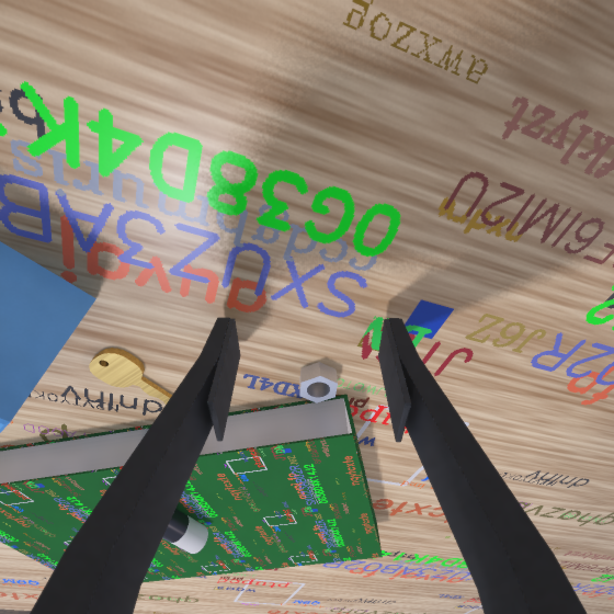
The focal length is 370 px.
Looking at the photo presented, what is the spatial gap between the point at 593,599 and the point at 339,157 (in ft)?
1.848

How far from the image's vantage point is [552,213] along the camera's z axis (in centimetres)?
12.5

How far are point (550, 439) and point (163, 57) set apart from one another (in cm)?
25.0

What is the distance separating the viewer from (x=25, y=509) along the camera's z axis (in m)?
0.198

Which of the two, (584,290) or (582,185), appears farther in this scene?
(584,290)

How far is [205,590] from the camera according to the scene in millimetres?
359

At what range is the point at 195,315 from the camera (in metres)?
0.148

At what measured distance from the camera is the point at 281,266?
0.135m

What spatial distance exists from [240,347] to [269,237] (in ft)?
0.177

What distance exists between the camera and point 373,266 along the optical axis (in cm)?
13.6

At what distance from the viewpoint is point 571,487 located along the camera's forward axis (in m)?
0.246

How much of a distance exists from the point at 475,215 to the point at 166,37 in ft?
0.339

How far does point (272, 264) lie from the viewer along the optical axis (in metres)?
0.134

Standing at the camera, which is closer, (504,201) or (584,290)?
(504,201)

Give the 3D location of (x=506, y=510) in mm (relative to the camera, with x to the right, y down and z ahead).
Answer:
(45, 46, 85)

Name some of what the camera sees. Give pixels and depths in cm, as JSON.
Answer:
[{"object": "book", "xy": [235, 490], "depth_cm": 19.1}, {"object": "key", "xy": [124, 372], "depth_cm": 16.2}, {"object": "nut", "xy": [318, 375], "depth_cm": 16.0}, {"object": "battery", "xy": [185, 533], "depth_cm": 19.6}]

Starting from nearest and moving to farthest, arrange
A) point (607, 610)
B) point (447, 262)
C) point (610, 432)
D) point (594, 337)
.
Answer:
point (447, 262)
point (594, 337)
point (610, 432)
point (607, 610)

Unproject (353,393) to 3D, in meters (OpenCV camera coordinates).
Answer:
(0.023, 0.042, 0.180)
